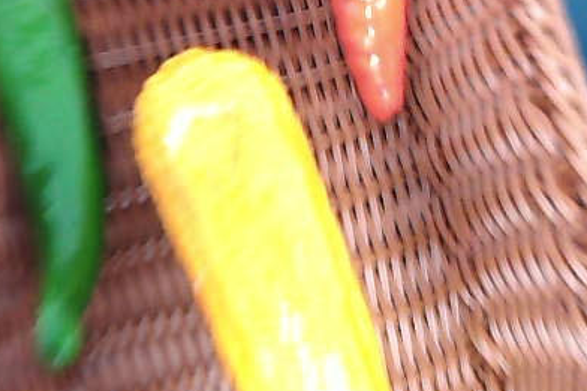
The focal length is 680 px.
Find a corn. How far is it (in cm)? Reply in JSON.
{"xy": [268, 286], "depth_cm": 18.9}
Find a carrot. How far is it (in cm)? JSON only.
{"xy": [367, 0], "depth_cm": 22.5}
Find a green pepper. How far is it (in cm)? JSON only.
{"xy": [35, 120], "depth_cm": 20.6}
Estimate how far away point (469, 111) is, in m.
0.226
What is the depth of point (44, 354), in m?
0.173
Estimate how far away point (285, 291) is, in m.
0.189
